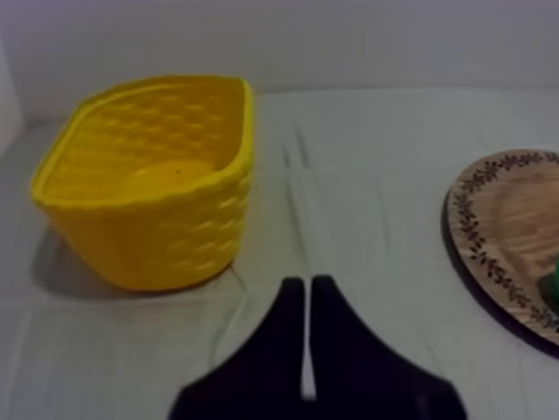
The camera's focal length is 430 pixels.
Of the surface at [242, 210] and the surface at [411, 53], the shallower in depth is the surface at [242, 210].
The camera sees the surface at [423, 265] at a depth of 0.391 m.
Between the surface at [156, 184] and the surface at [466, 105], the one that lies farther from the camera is the surface at [466, 105].
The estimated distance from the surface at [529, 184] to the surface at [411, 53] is 0.310 m.
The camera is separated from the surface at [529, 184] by 0.467 m.
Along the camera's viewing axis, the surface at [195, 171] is 0.499 m out.
